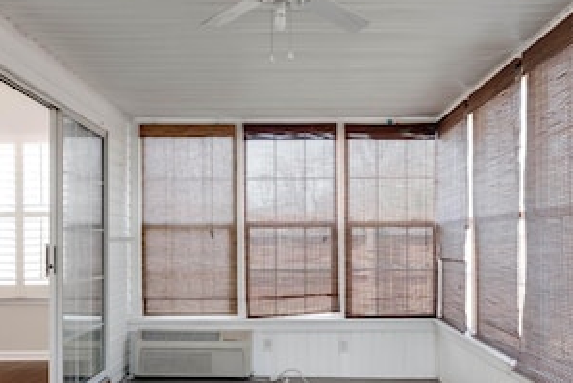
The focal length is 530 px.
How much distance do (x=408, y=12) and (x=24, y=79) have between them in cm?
232

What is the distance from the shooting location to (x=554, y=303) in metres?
2.71

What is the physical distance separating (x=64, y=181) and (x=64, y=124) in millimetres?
436

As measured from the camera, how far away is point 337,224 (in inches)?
205

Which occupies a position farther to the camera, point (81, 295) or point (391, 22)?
point (81, 295)

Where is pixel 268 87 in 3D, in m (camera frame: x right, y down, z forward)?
(-0.14, -0.80, 4.36)

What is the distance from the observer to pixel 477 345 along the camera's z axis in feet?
12.2

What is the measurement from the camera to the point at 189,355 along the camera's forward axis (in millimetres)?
4853

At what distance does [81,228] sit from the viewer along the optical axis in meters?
4.17

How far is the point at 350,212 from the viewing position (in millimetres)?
5171

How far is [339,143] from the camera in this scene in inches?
209

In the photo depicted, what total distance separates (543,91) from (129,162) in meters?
3.75

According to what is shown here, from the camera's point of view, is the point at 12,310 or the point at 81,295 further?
the point at 12,310

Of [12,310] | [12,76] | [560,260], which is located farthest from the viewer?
[12,310]

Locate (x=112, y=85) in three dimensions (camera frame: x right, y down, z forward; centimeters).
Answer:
(-138, -81, 441)

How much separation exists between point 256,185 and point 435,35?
248 centimetres

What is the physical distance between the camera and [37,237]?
19.7 feet

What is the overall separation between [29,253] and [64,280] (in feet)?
8.49

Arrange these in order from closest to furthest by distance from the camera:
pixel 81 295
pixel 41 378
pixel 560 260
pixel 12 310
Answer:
pixel 560 260 → pixel 81 295 → pixel 41 378 → pixel 12 310

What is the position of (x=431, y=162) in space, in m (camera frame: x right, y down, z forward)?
(1.44, -0.26, 5.22)

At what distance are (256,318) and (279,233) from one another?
33.9 inches

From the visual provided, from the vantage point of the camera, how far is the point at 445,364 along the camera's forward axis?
4642 mm

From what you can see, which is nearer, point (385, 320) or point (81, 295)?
point (81, 295)
